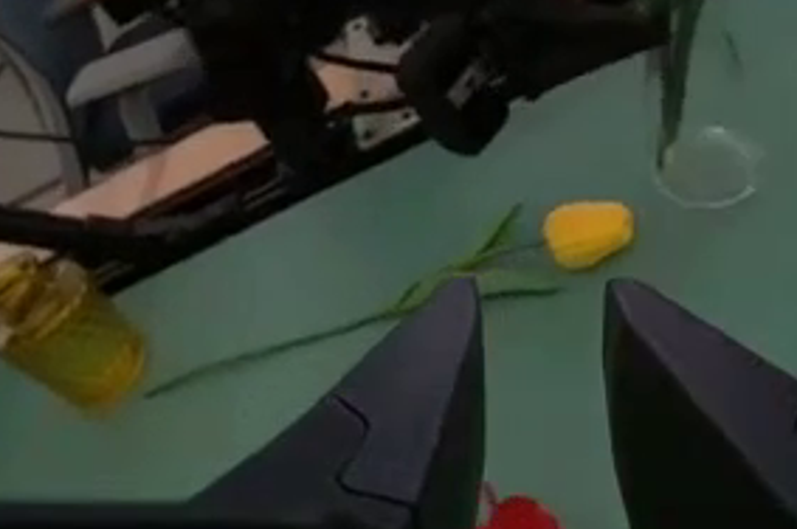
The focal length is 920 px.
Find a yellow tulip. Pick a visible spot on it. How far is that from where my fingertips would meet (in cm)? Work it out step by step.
Where the fingertips would meet: at (549, 316), depth: about 10.9 cm
Yellow tulip: at (587, 229), depth: about 47.3 cm
Ahead = object depth - fingertip depth = 47.3 - 10.9 = 36.4 cm
Right of the fingertips: about 5.4 cm
Down from the fingertips: about 1.7 cm
Straight-line distance = sqrt(ahead^2 + right^2 + down^2) = sqrt(36.4^2 + 5.4^2 + 1.7^2) = 36.8 cm
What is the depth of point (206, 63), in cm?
57.0
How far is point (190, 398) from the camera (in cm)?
54.6
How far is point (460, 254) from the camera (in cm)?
53.3
